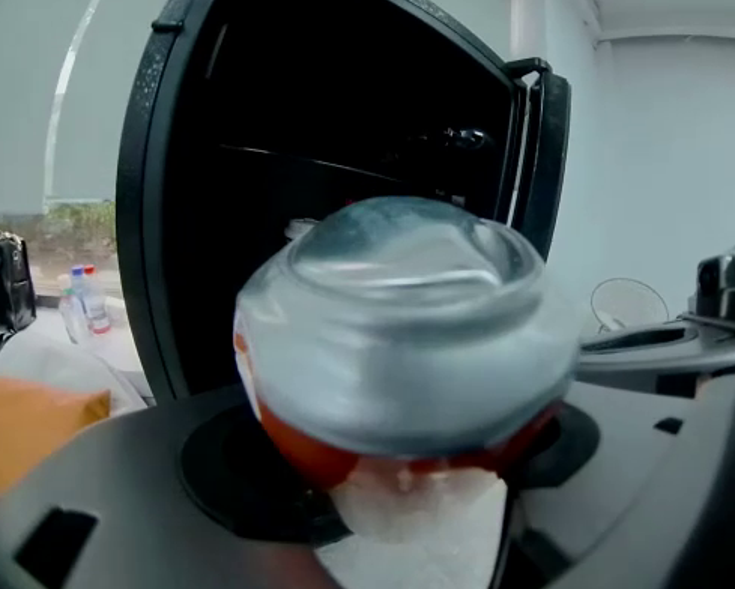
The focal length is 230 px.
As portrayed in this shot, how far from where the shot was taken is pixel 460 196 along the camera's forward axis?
0.896 feet

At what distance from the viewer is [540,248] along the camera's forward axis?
0.736 feet

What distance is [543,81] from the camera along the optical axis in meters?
0.147

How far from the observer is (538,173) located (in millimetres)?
193

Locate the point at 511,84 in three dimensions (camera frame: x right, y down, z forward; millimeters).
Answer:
(172, -250, 171)

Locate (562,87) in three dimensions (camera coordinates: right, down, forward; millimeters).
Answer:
(229, -239, 142)

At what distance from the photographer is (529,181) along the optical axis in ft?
0.663

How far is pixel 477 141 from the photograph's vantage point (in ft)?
0.735

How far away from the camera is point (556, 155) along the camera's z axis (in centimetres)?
17.9

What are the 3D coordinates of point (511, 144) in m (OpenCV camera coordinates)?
(0.174, -0.178, 0.205)

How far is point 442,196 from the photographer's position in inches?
11.61

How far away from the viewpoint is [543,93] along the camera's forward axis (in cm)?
15.4
